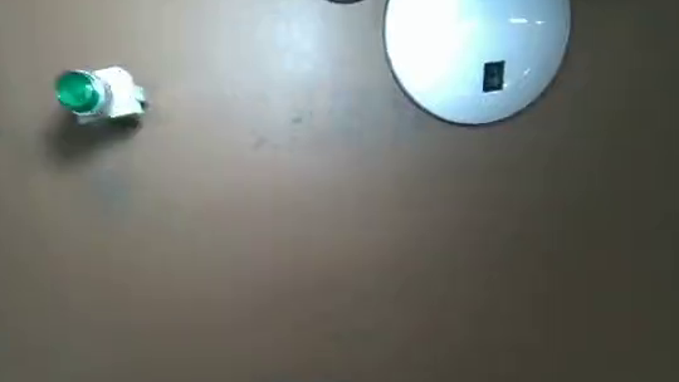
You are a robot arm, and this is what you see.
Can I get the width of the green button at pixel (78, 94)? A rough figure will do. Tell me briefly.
Something like 2 cm.
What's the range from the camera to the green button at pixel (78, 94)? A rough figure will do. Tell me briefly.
The depth is 29 cm.
